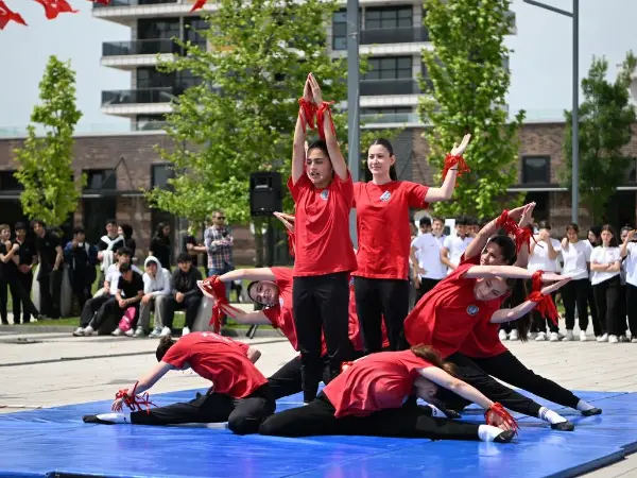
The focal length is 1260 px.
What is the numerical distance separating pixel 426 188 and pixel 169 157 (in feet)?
106

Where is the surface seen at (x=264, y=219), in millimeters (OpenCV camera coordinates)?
(-1683, -617, 39463)

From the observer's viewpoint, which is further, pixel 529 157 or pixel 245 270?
pixel 529 157

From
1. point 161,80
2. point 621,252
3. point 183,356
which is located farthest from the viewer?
point 161,80

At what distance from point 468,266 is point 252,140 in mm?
30270

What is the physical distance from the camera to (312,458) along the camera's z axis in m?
7.97

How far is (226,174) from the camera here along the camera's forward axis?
40167 mm

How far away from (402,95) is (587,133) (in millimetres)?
16766

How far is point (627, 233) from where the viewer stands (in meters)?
19.7

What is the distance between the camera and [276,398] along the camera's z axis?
407 inches

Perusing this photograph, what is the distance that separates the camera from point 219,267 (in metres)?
23.7

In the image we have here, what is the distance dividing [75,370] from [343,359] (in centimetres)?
636

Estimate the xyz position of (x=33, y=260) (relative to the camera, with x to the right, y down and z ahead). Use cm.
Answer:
(-550, 42, 2432)

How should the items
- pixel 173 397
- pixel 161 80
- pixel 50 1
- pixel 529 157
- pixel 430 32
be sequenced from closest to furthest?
1. pixel 50 1
2. pixel 173 397
3. pixel 430 32
4. pixel 529 157
5. pixel 161 80

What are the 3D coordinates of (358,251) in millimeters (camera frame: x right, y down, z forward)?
(323, 99, 10184)

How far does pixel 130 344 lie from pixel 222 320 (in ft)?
30.7

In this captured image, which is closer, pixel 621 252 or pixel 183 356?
pixel 183 356

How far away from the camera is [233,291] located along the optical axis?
112ft

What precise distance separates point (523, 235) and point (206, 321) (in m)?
11.5

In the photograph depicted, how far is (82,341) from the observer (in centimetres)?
2057

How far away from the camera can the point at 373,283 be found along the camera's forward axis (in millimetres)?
9956

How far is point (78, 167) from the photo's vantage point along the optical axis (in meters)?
66.5

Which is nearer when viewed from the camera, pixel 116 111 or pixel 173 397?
pixel 173 397
